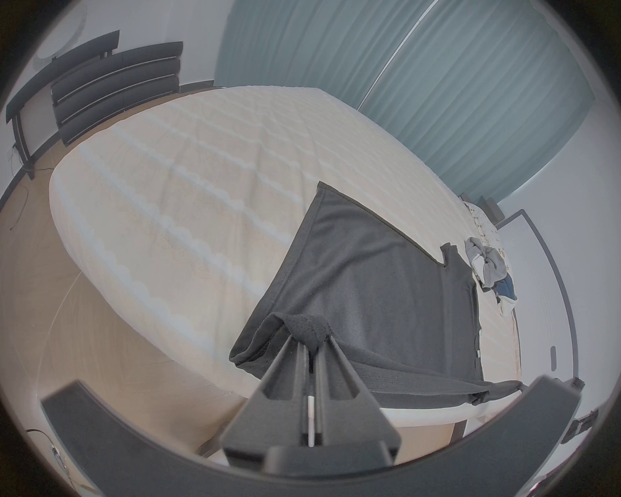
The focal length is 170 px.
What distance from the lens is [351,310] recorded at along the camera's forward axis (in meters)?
0.201

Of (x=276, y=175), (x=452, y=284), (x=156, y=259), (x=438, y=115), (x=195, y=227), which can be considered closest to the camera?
(x=156, y=259)

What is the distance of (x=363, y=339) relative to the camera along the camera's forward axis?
0.614 ft

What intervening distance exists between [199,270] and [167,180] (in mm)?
148

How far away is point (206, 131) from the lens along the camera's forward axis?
0.261m

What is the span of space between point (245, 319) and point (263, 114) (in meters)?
0.504

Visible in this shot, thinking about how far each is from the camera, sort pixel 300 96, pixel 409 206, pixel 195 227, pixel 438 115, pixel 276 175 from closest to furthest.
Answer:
pixel 195 227
pixel 276 175
pixel 409 206
pixel 300 96
pixel 438 115

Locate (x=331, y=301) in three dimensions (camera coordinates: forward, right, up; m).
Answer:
(0.195, 0.025, -0.062)

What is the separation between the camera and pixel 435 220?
1.683 feet

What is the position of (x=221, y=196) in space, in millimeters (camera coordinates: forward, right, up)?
(209, -122, 72)

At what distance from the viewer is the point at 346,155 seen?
1.435 feet

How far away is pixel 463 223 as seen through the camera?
0.736m

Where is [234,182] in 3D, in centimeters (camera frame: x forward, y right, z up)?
(22.8, -11.4, 10.0)

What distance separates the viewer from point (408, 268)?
0.299m

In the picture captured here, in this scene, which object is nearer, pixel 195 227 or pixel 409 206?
pixel 195 227

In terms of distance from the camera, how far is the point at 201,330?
132 millimetres

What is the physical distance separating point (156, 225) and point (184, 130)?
0.771 feet

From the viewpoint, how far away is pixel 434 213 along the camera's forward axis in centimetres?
54.5

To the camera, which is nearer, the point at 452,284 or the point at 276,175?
the point at 276,175

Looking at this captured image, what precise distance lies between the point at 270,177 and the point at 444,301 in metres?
0.443

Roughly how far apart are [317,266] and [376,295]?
0.333 ft

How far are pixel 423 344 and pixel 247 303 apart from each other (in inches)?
11.12

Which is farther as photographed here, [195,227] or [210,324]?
[195,227]
